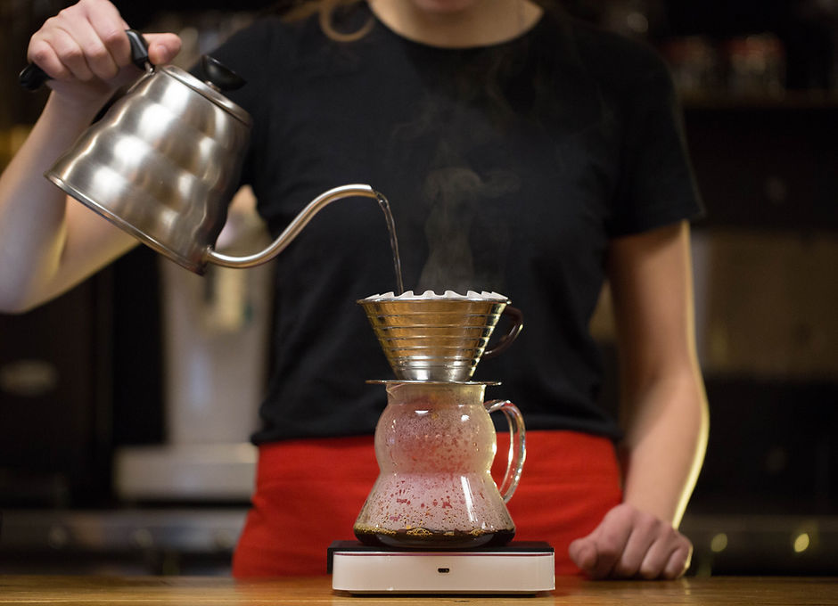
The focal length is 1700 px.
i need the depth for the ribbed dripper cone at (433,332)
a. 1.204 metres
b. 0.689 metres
a

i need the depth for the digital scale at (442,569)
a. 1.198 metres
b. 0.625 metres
a

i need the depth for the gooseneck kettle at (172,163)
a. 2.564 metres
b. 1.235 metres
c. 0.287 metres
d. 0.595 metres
b

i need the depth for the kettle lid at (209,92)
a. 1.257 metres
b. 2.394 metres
a

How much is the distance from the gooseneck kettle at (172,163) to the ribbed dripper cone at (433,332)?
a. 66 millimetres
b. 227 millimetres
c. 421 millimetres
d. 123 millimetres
b

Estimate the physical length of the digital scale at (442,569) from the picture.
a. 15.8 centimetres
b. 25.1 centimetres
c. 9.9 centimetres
a

